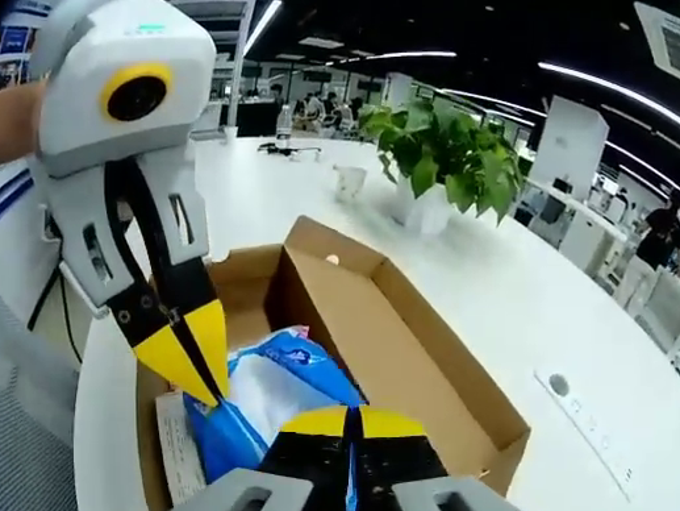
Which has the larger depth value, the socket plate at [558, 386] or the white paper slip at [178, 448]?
The socket plate, it's more distant.
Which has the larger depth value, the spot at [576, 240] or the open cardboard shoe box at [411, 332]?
The spot at [576, 240], it's more distant.
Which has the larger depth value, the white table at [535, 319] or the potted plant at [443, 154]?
The potted plant, it's more distant.
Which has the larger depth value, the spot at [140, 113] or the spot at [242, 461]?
The spot at [242, 461], it's more distant.
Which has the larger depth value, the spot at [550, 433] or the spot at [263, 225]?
The spot at [263, 225], it's more distant.
